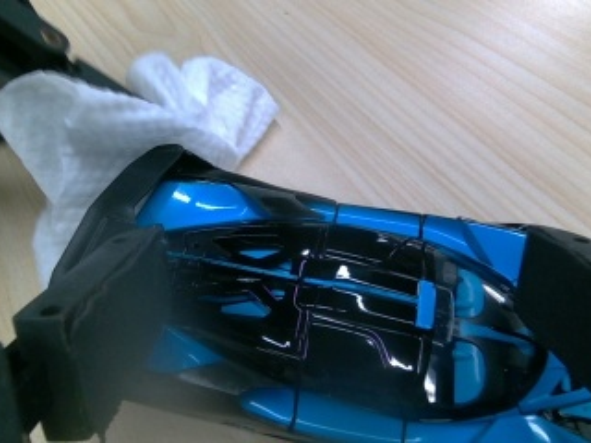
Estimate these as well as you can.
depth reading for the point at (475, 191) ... 14.6 centimetres.
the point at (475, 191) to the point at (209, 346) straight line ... 10.9 centimetres.
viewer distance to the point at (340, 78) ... 18.1 centimetres.
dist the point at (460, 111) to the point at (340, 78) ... 5.4 centimetres.
